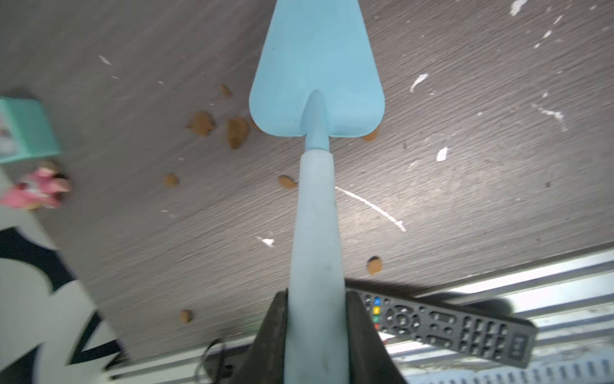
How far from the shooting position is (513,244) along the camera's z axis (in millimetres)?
188

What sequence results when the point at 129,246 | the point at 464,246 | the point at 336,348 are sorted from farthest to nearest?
the point at 129,246 > the point at 464,246 > the point at 336,348

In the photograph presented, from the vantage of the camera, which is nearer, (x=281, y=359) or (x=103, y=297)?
(x=281, y=359)

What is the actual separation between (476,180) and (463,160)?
2.0 centimetres

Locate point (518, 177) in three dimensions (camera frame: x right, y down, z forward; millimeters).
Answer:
(168, -6, 175)

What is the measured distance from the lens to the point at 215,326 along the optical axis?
0.916 feet

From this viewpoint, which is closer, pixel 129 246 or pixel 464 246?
pixel 464 246

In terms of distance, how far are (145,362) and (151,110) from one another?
35.1cm

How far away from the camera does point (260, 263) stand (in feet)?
0.794

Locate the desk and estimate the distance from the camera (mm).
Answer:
(465, 199), 186 mm

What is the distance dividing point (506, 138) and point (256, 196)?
0.733ft

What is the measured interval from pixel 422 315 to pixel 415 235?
6.9cm

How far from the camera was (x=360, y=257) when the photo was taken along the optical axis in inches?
8.55

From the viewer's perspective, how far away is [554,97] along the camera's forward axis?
0.158m

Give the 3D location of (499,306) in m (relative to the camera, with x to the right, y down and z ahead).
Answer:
(0.175, 0.107, 0.202)

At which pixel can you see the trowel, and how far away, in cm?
[317, 66], 11.5 cm

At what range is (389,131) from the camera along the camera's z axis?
0.185 m

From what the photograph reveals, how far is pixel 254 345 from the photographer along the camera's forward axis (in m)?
0.065

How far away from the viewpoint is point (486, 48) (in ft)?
0.521
